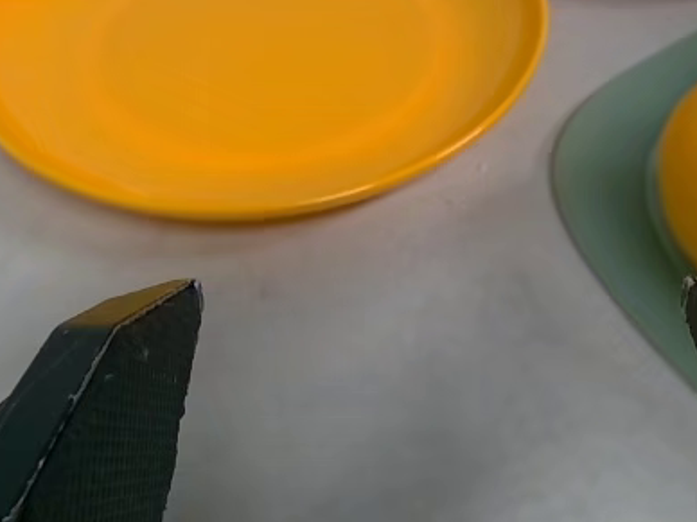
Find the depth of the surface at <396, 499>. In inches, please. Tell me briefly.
From the lens, the surface at <396, 499> is about 6.5 in away.
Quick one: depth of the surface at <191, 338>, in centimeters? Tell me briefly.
The z-distance from the camera to the surface at <191, 338> is 10.1 cm.
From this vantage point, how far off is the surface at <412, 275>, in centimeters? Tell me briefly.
Along the camera's viewing axis, the surface at <412, 275> is 19.9 cm out.
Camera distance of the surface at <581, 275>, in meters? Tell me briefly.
Relative to the camera, the surface at <581, 275> sits at a depth of 0.196 m.
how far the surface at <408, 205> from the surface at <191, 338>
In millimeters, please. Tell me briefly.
Straight-line distance, the surface at <408, 205> to the surface at <191, 338>: 122 mm.
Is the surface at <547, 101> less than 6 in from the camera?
no
